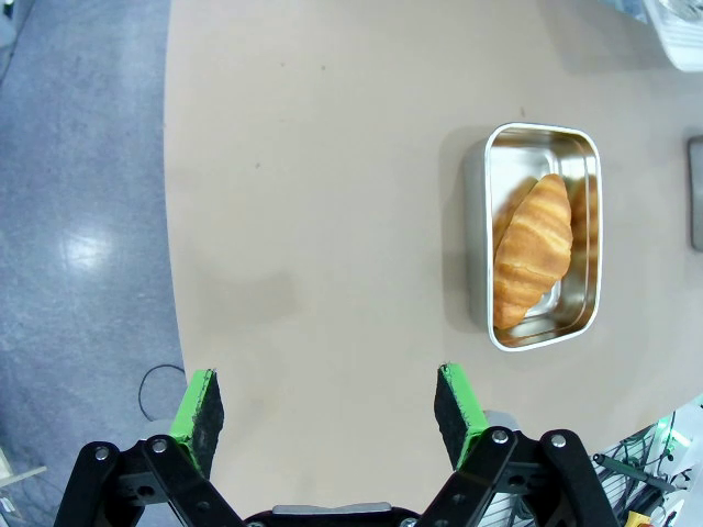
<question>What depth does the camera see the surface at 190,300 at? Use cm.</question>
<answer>31.2</answer>
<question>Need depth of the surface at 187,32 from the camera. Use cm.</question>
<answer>27.1</answer>
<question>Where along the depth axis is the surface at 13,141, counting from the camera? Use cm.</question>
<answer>97.3</answer>
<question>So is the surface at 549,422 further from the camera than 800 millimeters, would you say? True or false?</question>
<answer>false</answer>
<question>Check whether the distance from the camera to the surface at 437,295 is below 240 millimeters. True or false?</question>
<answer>false</answer>
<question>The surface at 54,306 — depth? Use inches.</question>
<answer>43.1</answer>
